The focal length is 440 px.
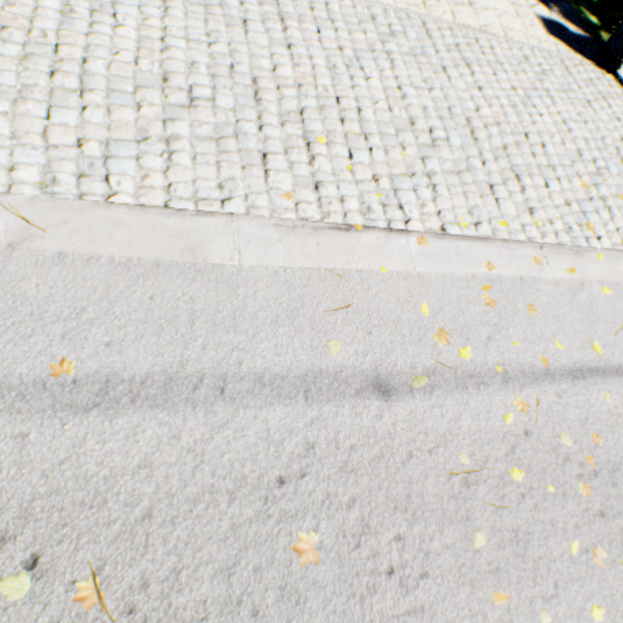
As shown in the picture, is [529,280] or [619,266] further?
[619,266]

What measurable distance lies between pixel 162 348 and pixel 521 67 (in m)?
5.50

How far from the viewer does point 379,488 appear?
2.43 metres

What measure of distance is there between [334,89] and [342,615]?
4.02 meters

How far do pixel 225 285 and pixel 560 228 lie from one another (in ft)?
10.6

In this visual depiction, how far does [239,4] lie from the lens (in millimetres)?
4346

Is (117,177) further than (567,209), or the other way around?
(567,209)

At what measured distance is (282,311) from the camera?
2846 mm

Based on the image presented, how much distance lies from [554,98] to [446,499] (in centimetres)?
503

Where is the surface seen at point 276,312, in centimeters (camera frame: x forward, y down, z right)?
(283, 2, -22)

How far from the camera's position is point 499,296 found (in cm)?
343

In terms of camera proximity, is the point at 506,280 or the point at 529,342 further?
the point at 506,280

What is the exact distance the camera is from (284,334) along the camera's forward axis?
277 centimetres

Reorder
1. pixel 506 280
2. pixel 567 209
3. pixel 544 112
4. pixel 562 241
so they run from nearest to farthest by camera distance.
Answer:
pixel 506 280 < pixel 562 241 < pixel 567 209 < pixel 544 112

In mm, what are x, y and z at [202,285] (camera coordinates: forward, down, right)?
(2783, -149, -670)

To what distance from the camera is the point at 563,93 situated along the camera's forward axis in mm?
5398

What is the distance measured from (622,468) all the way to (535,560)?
1084mm

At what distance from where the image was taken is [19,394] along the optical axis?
2218mm

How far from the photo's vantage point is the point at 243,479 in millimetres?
2277

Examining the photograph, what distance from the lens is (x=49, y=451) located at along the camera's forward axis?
212 centimetres

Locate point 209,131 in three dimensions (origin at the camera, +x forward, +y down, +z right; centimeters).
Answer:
(339, -131, -74)

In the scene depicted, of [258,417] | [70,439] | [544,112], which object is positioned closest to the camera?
[70,439]

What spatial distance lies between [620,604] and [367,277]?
2636 millimetres
